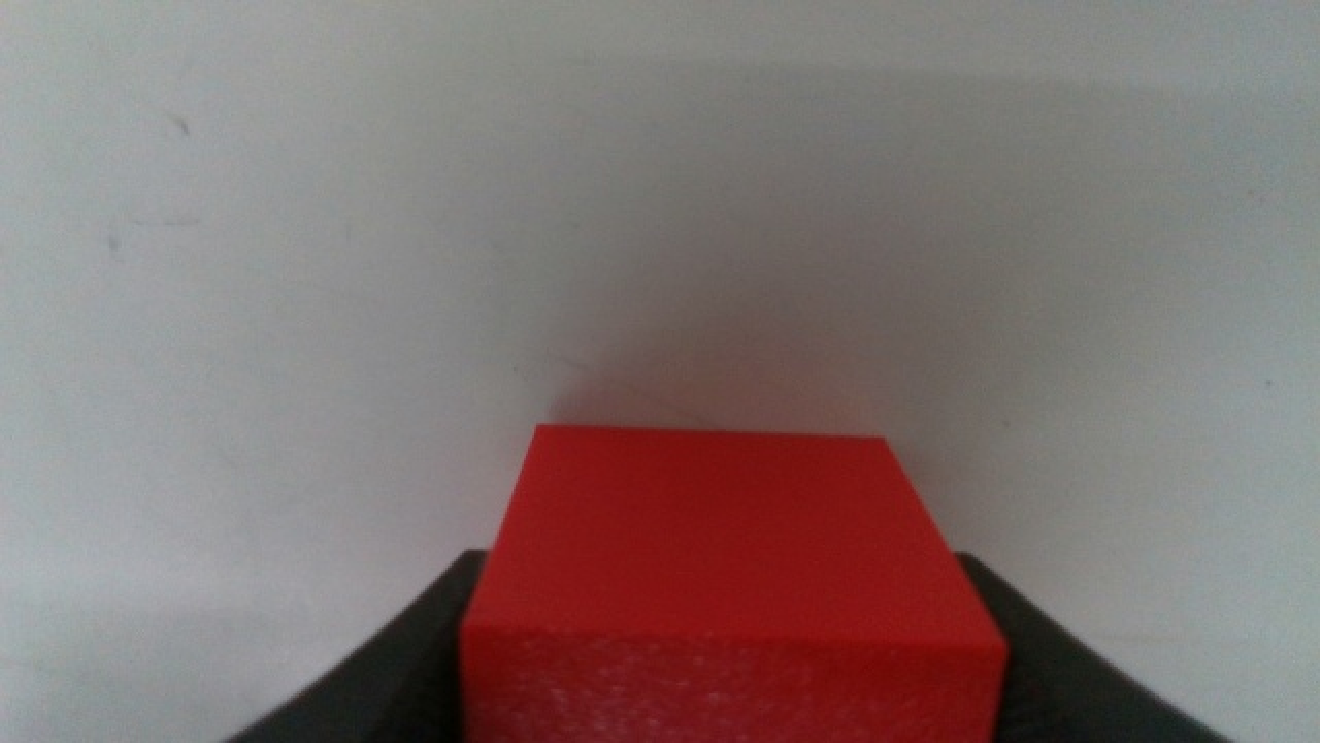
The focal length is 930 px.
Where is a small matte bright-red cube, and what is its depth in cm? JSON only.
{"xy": [727, 599], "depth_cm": 9.1}
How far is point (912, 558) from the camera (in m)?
0.100
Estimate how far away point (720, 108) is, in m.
0.116
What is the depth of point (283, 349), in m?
0.128
